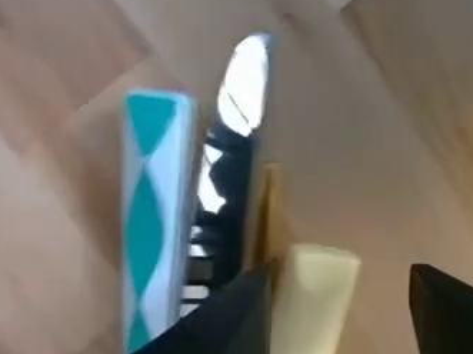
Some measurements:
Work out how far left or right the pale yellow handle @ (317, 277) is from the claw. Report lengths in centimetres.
0.7 cm left.
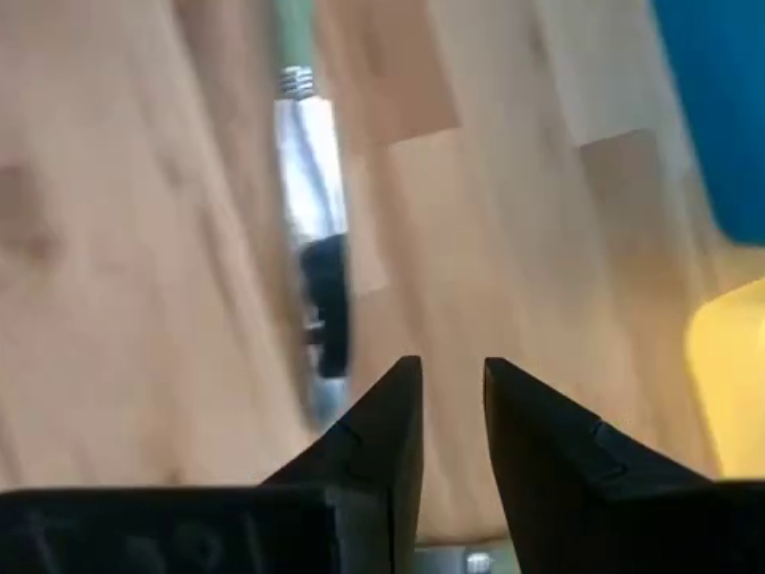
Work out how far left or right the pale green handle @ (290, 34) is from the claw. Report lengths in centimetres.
5.3 cm left.
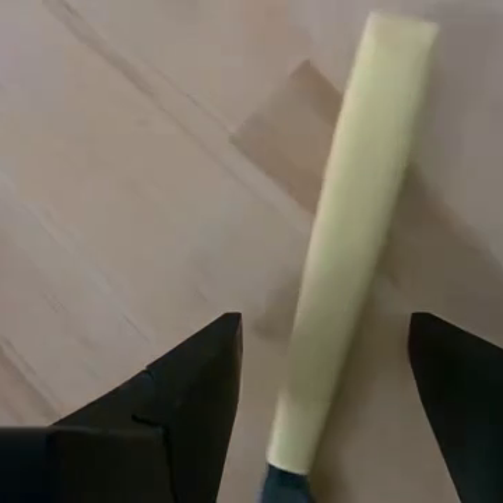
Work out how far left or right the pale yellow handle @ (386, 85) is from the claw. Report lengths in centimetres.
1.3 cm right.
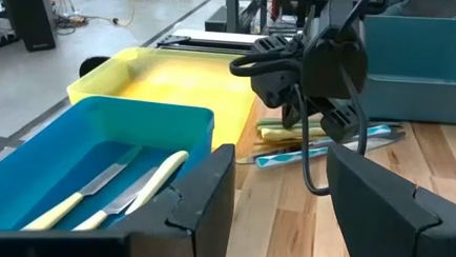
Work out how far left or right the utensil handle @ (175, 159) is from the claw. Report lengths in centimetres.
10.8 cm left.
